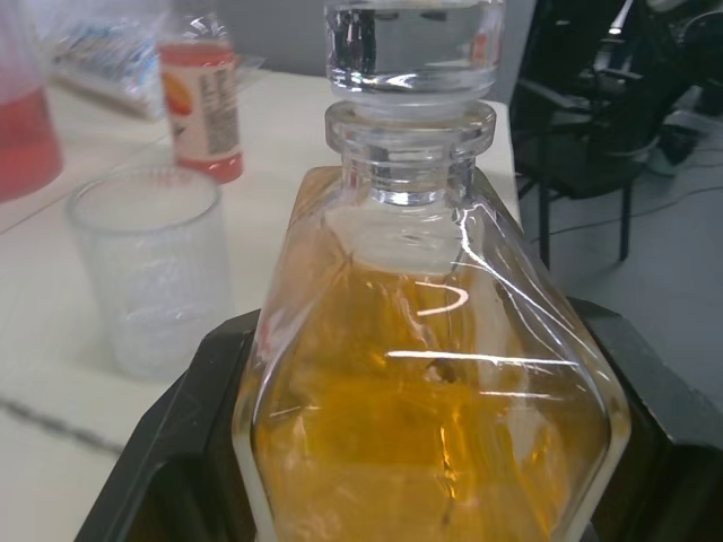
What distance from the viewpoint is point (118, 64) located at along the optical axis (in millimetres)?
530

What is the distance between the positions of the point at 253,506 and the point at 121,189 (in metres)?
0.208

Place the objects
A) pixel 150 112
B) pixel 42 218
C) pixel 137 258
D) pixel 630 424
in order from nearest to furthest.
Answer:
pixel 630 424 < pixel 137 258 < pixel 42 218 < pixel 150 112

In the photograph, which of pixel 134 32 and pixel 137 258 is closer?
pixel 137 258

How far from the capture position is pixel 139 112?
0.524 metres

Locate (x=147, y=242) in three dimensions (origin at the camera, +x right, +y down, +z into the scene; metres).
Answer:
(-0.092, -0.012, 0.191)

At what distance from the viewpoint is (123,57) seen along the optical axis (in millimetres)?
532

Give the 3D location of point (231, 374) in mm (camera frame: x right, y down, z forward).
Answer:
(-19, 15, 66)

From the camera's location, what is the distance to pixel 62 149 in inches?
17.82

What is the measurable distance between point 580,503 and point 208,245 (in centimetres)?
18.7

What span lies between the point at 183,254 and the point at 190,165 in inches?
9.17

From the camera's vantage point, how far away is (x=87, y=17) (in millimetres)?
587

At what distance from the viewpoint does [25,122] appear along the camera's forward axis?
367 millimetres

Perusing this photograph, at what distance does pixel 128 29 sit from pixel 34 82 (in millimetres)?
238

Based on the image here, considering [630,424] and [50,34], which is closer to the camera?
[630,424]

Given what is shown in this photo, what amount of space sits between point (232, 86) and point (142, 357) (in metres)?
0.264

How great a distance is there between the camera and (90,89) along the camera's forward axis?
0.557 meters

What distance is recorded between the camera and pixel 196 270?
0.696 feet

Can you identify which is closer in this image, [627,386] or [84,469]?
[627,386]

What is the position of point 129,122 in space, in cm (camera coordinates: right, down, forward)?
(-27.2, -17.4, 52.1)

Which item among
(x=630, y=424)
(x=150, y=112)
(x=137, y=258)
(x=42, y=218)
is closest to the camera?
(x=630, y=424)

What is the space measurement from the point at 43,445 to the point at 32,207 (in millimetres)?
247

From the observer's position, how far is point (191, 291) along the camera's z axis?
0.711 feet
